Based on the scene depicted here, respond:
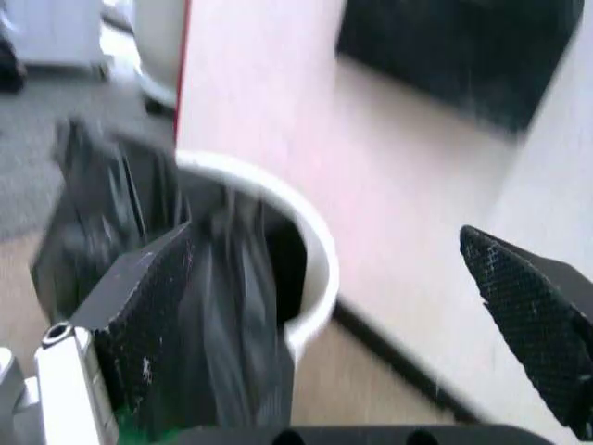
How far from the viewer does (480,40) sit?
0.419 meters

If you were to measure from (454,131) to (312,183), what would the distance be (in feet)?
0.906

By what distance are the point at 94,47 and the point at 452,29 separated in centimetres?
123.7

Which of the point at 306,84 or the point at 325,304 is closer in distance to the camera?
the point at 325,304

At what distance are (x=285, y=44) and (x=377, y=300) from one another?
436mm

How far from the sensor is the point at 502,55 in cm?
40.9

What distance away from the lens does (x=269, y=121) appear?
671 millimetres

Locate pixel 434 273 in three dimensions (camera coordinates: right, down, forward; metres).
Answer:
(0.260, 0.067, 0.559)

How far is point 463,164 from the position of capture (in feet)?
1.639

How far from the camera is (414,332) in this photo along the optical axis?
0.602 metres

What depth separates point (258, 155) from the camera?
707mm

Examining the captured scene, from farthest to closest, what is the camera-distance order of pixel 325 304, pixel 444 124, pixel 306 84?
pixel 306 84 > pixel 444 124 > pixel 325 304

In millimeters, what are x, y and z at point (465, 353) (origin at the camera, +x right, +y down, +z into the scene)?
(320, 180, 560)

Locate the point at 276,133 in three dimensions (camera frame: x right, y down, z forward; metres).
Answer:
(-0.039, -0.151, 0.670)

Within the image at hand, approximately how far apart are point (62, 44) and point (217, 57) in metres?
0.723

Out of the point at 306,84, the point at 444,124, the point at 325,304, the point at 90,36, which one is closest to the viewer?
the point at 325,304

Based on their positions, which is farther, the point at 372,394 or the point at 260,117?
the point at 260,117

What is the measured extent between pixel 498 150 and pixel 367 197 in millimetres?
222

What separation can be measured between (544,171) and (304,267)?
1.244 ft

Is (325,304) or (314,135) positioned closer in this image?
(325,304)

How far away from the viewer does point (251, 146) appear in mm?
711

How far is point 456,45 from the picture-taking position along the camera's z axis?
435 mm

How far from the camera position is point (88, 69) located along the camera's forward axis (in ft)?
3.943
